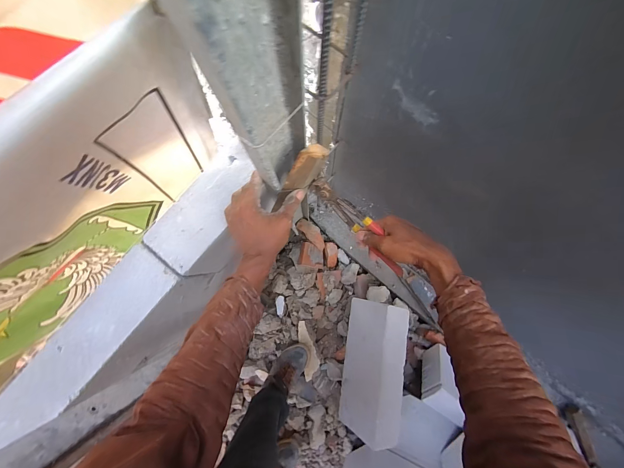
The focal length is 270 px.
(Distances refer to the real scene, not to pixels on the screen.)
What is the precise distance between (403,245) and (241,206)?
0.24 meters

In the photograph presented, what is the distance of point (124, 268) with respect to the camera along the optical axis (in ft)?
1.56

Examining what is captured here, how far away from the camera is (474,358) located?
1.013 ft

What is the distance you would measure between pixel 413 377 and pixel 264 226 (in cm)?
111.5

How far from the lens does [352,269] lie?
1219 mm

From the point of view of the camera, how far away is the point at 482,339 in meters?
0.31

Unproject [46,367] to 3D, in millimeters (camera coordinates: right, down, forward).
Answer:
(-457, 229, 469)

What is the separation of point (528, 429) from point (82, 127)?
0.56 meters

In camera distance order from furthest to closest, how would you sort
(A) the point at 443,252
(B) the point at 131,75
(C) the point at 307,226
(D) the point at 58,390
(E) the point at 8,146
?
(C) the point at 307,226 > (D) the point at 58,390 > (A) the point at 443,252 > (B) the point at 131,75 > (E) the point at 8,146

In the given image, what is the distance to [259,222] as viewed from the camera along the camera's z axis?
0.39m

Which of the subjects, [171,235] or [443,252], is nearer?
[443,252]

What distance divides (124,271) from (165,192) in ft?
0.70

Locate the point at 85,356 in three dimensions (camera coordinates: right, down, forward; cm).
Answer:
(-38.7, 20.9, 46.7)

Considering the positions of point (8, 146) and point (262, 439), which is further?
point (262, 439)

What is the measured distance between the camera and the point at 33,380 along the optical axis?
0.47m

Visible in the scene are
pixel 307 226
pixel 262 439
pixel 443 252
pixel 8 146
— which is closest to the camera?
pixel 8 146

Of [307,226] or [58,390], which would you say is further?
[307,226]

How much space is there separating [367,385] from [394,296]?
40.0 centimetres

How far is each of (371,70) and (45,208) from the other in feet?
1.51

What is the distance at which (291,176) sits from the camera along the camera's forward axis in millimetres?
415

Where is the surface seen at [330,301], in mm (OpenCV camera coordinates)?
(80, 298, 1201)

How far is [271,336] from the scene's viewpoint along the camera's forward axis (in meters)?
1.19

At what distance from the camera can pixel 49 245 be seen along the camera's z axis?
0.42m
